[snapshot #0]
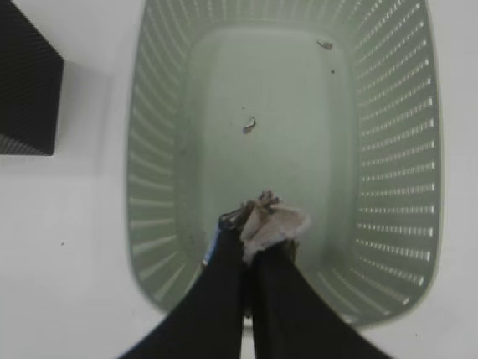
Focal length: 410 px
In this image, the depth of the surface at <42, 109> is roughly 269 millimeters.
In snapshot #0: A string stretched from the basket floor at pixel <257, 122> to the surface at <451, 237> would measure 160 millimeters.
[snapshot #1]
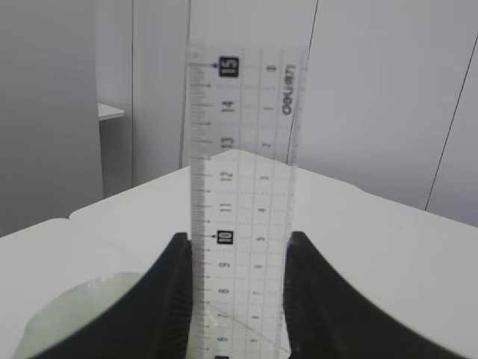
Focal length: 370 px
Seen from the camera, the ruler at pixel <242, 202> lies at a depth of 108 millimeters.
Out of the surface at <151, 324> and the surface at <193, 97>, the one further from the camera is the surface at <193, 97>.
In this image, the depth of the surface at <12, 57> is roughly 1157 millimeters.
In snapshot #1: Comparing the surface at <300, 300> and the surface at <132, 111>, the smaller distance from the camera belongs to the surface at <300, 300>.
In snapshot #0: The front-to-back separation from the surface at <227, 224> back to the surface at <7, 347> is 153 millimeters.
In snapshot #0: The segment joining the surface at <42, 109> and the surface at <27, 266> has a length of 104 millimeters.
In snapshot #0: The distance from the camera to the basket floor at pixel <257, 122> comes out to 297 millimeters.
